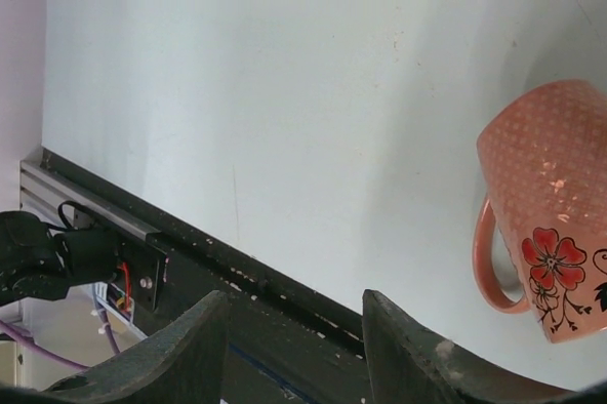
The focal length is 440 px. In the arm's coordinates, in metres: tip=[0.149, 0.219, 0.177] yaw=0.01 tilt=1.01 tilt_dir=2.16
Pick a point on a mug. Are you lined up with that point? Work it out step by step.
Mug: at (605, 210)
Spot straight below the gripper: (471, 256)
Error right in the image ≈ 0.076 m
Error up in the image ≈ 0.030 m
Image right, in the arm's axes = (cos(yaw), sin(yaw)) = (cos(0.01), sin(0.01)) = (1.000, 0.010)
Image up, in the arm's axes = (-sin(yaw), cos(yaw)) = (-0.010, 1.000)
Move = error right * image right + error up * image up = 0.076 * (1.000, 0.010) + 0.030 * (-0.010, 1.000) = (0.076, 0.031) m
Goal = tip + move = (0.149, 0.219) + (0.076, 0.031) = (0.225, 0.250) m
Length of the move = sqrt(0.076^2 + 0.031^2) = 0.082 m
Lined up (within 0.02 m)? 0.082 >= 0.02, so no
